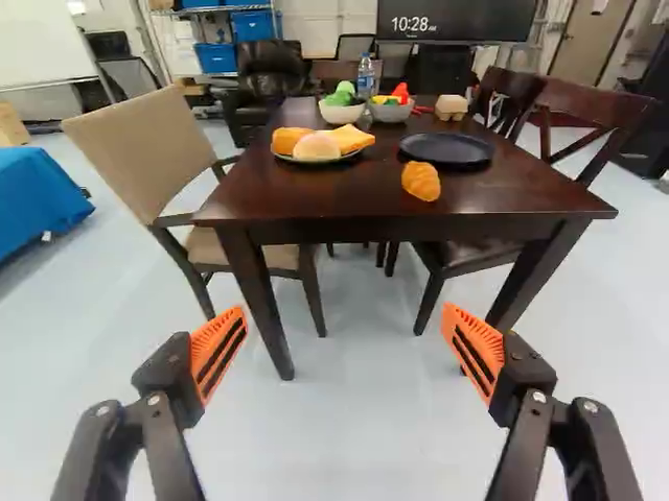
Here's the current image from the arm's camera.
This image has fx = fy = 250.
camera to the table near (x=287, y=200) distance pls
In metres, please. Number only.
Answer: 0.47
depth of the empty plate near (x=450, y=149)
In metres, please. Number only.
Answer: 0.70
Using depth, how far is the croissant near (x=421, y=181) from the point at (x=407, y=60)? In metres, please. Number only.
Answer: 4.04
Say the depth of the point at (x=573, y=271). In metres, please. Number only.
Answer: 1.35
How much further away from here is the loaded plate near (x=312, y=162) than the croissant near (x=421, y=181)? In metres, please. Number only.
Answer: 0.13
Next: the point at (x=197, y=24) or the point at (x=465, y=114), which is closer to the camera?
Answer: point at (x=465, y=114)
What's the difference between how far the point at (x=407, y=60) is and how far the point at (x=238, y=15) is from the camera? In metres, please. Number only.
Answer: 0.82
